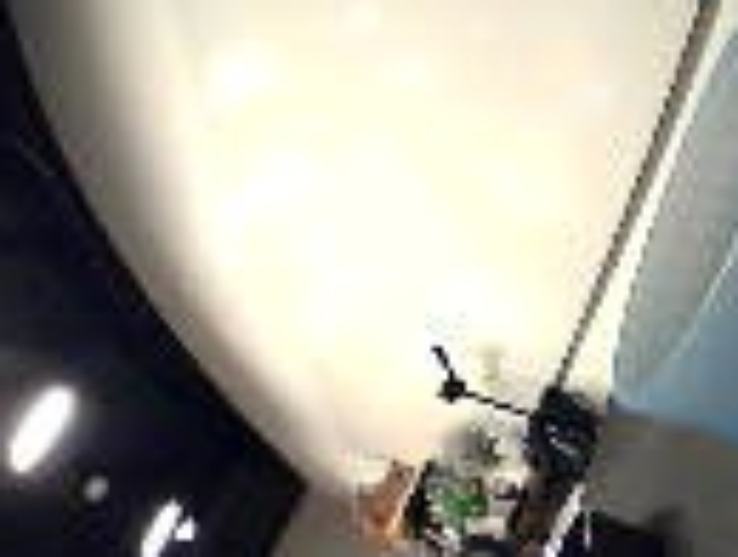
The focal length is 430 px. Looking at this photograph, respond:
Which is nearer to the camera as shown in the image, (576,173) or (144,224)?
(576,173)

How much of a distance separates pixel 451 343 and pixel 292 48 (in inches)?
40.54

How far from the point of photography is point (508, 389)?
1509 mm

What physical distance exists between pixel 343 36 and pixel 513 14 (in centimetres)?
38.3

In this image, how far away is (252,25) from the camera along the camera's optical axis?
1.011 metres

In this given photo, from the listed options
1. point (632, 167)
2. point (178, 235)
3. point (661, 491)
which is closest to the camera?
point (661, 491)

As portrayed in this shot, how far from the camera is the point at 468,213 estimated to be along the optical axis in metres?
1.036

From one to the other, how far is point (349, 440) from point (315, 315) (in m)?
1.552

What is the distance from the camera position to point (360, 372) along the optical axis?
209.4 centimetres

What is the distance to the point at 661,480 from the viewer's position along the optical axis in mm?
430

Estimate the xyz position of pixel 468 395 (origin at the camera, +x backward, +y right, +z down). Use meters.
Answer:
(-1.453, 0.328, 0.402)

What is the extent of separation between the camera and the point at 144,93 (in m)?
1.510

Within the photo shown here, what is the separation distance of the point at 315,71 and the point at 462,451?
57.61 inches

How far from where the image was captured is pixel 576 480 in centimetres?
148.4

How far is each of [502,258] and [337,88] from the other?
0.574 m

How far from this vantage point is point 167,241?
2.321 metres

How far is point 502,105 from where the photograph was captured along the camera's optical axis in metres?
0.784

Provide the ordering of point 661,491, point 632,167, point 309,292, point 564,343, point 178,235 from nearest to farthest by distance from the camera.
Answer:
1. point 661,491
2. point 632,167
3. point 564,343
4. point 309,292
5. point 178,235

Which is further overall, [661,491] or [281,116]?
[281,116]

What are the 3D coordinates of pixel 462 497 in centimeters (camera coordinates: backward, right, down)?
(-156.6, 32.5, 85.3)

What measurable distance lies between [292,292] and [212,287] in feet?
2.329

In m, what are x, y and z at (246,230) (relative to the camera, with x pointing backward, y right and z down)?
(-1.726, -0.473, -0.184)

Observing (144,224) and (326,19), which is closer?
(326,19)
